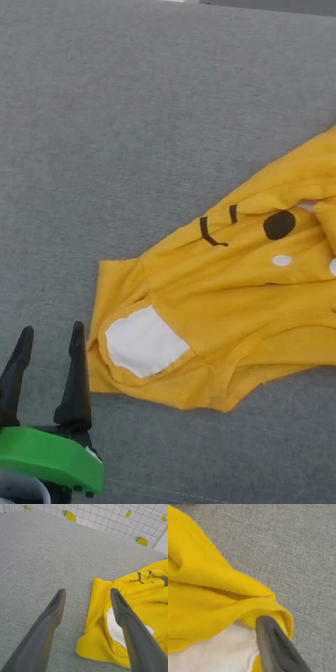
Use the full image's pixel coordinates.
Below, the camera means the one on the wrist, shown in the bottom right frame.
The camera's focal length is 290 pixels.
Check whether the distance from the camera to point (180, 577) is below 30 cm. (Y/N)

Y

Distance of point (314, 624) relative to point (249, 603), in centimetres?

4.9 cm

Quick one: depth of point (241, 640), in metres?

0.147 m

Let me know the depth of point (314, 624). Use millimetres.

173 mm

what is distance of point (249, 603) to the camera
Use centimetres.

14.1 cm

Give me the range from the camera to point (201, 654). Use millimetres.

143 mm

